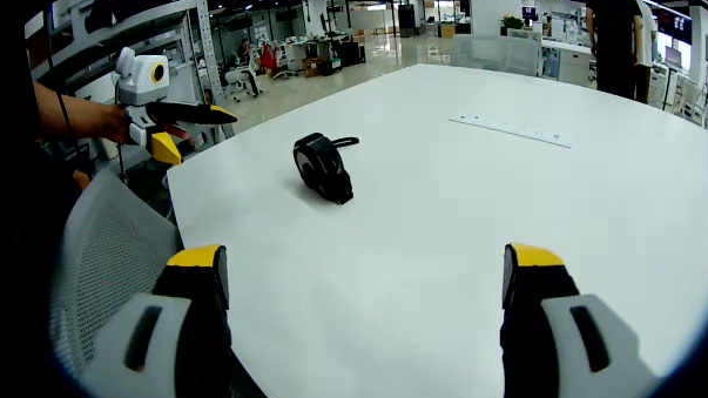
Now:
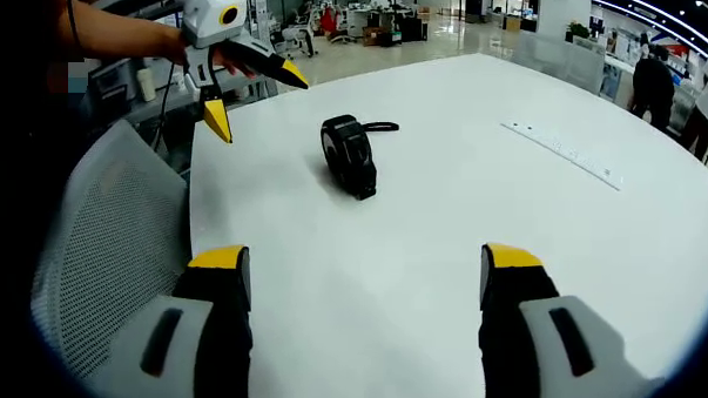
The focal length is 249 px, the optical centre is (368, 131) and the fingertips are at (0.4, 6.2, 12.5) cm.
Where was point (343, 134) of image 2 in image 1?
[316, 148]
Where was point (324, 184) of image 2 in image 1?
[304, 198]
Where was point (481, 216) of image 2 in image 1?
[459, 205]
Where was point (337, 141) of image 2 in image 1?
[312, 156]
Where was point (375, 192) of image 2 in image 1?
[352, 195]
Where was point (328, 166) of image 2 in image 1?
[304, 182]
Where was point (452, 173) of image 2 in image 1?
[417, 167]
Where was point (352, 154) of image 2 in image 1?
[327, 164]
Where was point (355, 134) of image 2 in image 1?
[325, 147]
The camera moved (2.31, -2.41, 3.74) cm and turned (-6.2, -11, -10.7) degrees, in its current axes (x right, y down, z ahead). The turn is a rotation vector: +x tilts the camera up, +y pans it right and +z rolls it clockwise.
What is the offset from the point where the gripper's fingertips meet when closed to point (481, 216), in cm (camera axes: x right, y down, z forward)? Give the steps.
In image 1: (459, 205)
Lens distortion: too large to triangulate
Depth ≈ 26.8 cm
Right of the camera ≈ 13.8 cm
Down from the camera ≈ 10.3 cm
Offset = (right, down, depth) - fingertips = (13.8, 10.3, 26.8) - (0.4, 6.2, 12.5) = (13.4, 4.1, 14.3) cm
Between the fingers? no
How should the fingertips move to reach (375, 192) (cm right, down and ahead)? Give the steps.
In image 1: (352, 195)
Lens distortion: small
Without the rotation = (352, 195) rotated by (6.2, 11, 10.7) degrees = (391, 168)
Disparity in y = 168 - 192 = -24 px
Pixels from centre = 168 - 131 = 37 px
Depth = (focal length * move down - pixels from centre * move ahead) / disparity = (249 * (-2.41) - 37 * 3.74) / (-24) = (-600.09 - 138.38) / (-24) = -738.47 / (-24) = 30.8 cm
Right of the camera = (x - centre x) * depth / focal length = (375 - 368) * 30.8 / 249 = 0.9 cm
Down from the camera = (y - centre y) * depth / focal length = (192 - 131) * 30.8 / 249 = 7.5 cm
Offset = (right, down, depth) - fingertips = (0.9, 7.5, 30.8) - (0.4, 6.2, 12.5) = (0.5, 1.3, 18.3) cm
Between the fingers? no
